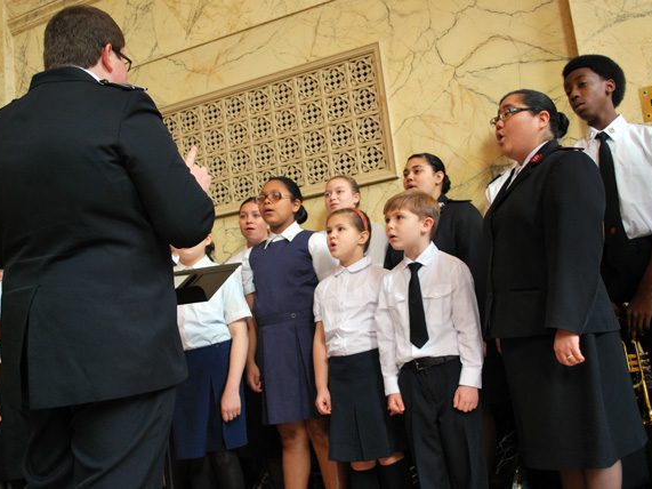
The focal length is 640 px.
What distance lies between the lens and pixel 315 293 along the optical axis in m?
2.89

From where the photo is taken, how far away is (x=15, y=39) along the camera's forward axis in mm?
5373

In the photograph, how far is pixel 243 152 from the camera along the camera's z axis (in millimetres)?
4458

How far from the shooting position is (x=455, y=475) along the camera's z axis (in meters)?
2.24

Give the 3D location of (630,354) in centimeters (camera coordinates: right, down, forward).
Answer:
(117, 42, 245)

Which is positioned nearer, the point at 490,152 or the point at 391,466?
the point at 391,466

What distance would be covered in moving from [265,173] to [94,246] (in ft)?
9.91

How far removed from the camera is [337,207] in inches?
139

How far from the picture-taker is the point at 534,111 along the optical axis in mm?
2250

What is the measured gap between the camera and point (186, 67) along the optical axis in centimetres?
465

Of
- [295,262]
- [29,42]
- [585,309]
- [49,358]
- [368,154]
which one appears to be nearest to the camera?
[49,358]

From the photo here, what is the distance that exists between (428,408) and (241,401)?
37.1 inches

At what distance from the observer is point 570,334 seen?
6.05 feet

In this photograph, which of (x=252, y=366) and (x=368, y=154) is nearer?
(x=252, y=366)

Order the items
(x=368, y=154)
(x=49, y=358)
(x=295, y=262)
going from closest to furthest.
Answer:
(x=49, y=358)
(x=295, y=262)
(x=368, y=154)

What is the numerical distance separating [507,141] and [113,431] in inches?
64.6

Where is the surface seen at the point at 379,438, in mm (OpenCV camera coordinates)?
(210, 758, 2514)

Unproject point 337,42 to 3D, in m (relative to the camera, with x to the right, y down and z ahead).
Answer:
(0.07, -1.29, 4.12)

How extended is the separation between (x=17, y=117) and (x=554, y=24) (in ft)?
9.84

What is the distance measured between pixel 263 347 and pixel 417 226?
97 centimetres

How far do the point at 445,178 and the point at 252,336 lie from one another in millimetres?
1332

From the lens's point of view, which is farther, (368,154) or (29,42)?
(29,42)

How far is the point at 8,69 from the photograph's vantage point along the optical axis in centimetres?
530
